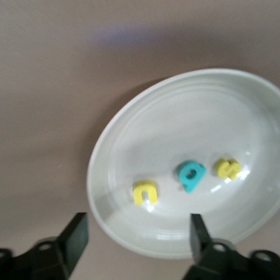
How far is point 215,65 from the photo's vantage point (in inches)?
7.16

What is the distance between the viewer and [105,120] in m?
0.194

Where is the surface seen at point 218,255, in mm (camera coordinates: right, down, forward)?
(36, 54, 102)

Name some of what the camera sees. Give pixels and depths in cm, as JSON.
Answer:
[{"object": "beige plate", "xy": [201, 111], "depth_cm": 19.4}]

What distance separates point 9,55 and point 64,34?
4.2 cm

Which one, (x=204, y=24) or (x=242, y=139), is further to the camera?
(x=242, y=139)

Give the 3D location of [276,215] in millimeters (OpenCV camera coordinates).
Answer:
(171, 94, 269)

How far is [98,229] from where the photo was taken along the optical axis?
9.72 inches

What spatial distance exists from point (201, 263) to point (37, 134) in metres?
0.159

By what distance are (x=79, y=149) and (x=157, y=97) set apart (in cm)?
8.3

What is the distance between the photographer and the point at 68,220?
0.236 metres

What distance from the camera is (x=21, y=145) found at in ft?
0.642

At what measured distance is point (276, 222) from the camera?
0.275 metres

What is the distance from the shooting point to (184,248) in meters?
0.250

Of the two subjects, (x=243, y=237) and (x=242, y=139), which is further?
(x=243, y=237)

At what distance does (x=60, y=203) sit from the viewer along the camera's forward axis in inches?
8.90

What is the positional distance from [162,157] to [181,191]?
0.155ft

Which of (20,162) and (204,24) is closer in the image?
(204,24)
